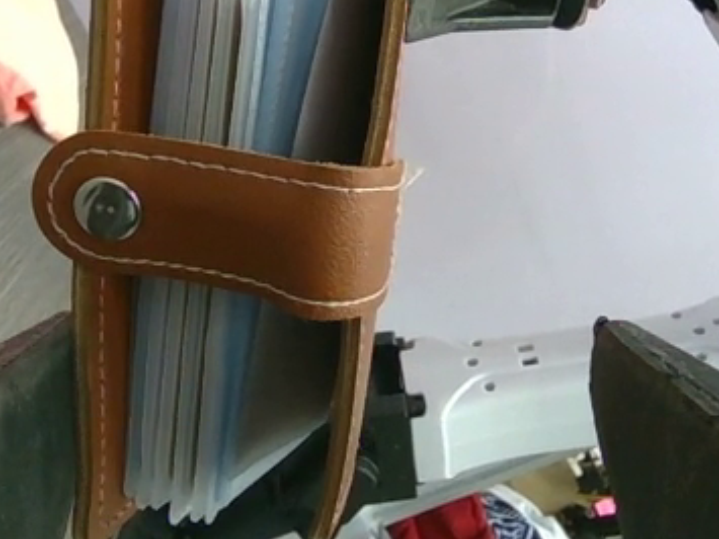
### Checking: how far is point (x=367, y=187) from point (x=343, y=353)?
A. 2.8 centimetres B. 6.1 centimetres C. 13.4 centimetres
A. 2.8 centimetres

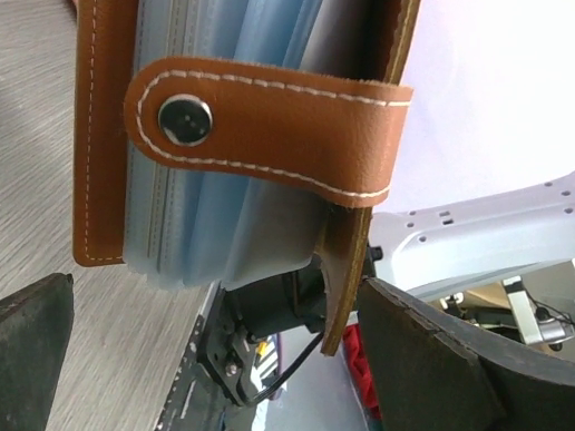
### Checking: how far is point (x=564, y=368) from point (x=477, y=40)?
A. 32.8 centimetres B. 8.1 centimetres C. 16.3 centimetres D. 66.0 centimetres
D. 66.0 centimetres

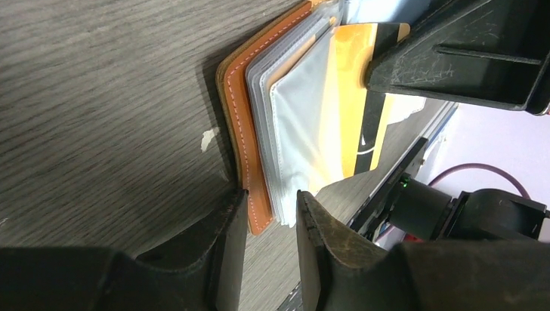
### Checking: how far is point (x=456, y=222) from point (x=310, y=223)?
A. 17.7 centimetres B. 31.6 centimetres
B. 31.6 centimetres

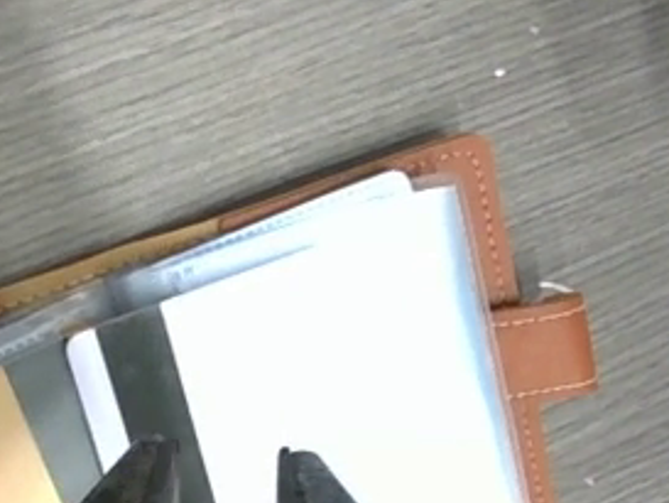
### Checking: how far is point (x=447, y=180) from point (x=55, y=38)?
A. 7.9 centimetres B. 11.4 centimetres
A. 7.9 centimetres

